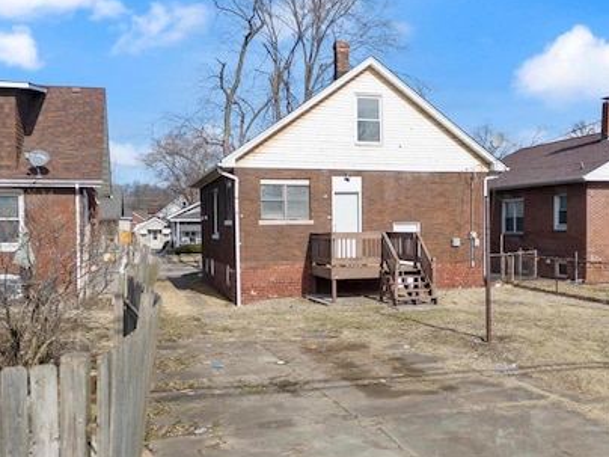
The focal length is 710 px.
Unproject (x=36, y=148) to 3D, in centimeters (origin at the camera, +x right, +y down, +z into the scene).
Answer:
(-727, -218, 2040)

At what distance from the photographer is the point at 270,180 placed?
2029 cm

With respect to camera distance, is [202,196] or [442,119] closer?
[442,119]

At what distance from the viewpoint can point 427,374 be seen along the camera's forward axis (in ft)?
32.7

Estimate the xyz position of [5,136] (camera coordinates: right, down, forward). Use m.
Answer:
(-7.78, -2.40, 19.59)

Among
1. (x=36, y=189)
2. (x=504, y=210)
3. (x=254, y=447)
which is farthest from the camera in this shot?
(x=504, y=210)

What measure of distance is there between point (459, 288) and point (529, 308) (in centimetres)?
456

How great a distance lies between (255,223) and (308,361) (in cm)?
928

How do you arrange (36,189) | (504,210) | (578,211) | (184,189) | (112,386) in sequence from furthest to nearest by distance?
(184,189) > (504,210) > (578,211) > (36,189) > (112,386)

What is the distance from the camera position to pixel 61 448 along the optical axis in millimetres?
3929

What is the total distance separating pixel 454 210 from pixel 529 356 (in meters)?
11.0

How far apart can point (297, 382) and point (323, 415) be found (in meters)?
1.75

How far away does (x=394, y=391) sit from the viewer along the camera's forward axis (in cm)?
904

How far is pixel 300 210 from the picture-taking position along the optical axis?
2063 cm

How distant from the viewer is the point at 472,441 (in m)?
6.83

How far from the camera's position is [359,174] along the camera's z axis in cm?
2095

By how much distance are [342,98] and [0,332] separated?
14.9 metres

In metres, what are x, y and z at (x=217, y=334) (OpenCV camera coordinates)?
(-1.71, 2.10, 14.39)

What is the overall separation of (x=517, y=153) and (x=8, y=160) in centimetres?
2424

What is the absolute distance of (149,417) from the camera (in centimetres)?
796

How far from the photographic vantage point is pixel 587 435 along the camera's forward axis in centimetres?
693

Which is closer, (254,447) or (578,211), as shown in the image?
(254,447)

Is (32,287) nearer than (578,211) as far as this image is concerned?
Yes
